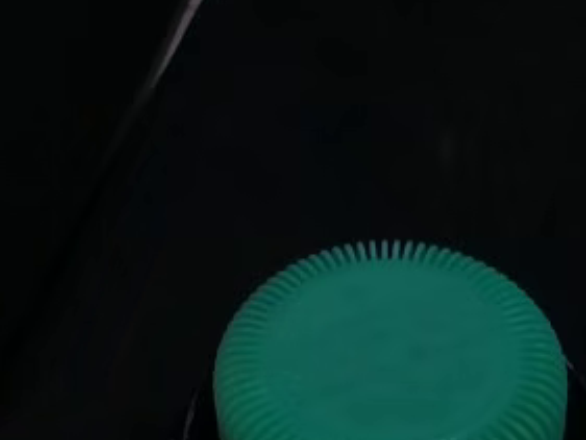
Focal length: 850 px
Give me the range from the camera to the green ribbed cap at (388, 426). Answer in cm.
6.8
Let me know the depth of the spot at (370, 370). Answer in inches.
2.9
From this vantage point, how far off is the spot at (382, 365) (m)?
0.073
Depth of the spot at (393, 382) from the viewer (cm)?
7.1
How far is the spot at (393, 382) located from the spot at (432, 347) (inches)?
0.2
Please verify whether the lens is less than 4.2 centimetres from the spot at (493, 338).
No.
